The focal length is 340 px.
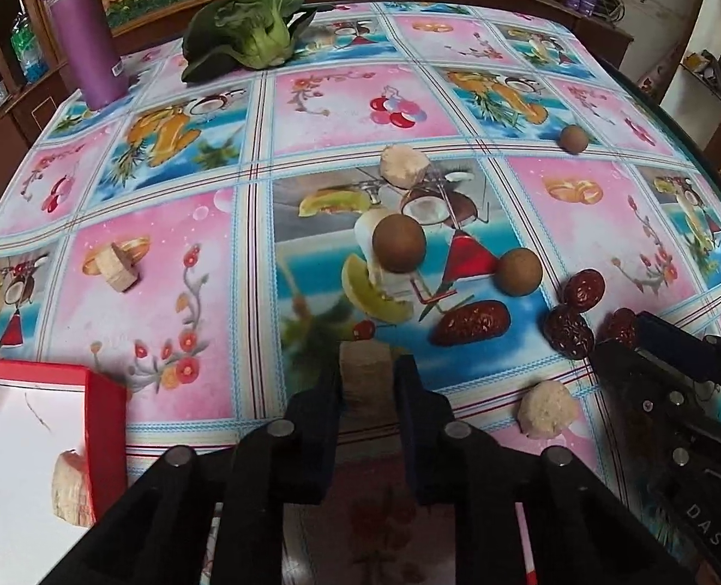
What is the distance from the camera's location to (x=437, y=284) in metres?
0.15

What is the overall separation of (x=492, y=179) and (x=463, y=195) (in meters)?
0.03

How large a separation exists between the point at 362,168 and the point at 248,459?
0.16 metres

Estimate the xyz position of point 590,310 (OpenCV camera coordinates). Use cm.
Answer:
(11.6, 1.0, 14.0)

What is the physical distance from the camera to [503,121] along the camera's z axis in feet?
0.70

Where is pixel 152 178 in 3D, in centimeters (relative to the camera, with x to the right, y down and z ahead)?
(-14.0, -7.5, 18.4)

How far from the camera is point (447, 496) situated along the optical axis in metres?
0.07

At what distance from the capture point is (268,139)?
0.648 ft

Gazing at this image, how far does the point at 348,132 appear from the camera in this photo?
0.20m

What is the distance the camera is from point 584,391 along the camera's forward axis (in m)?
0.12

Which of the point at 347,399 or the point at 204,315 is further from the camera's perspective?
the point at 204,315

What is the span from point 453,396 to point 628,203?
0.20m

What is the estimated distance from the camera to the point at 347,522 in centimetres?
10.0

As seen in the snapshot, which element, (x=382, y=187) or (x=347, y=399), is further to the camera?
(x=382, y=187)

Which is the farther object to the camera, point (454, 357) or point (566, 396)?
point (454, 357)

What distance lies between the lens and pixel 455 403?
4.78 inches

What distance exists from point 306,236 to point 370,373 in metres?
0.08
